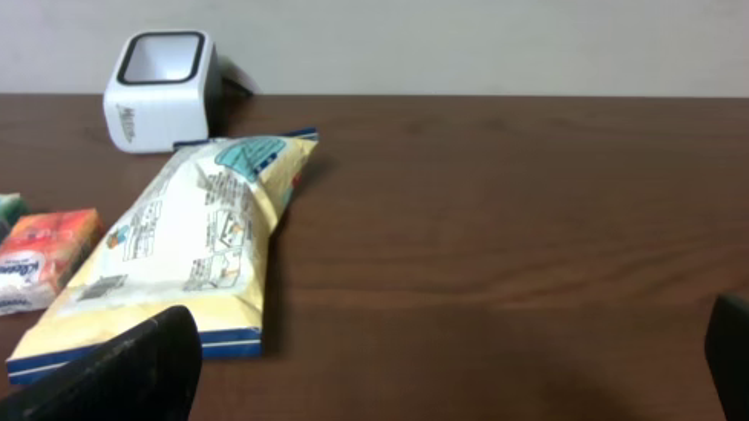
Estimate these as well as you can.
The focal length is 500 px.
the orange pack seen at (x=14, y=283) sideways distance from gripper: 25.7 cm left
the yellow snack bag seen at (x=181, y=253) horizontal offset from tool tip: 16.2 cm left
the orange pack seen at (x=14, y=283) forward separation from the jaw tips along the tool axis: 16.4 cm
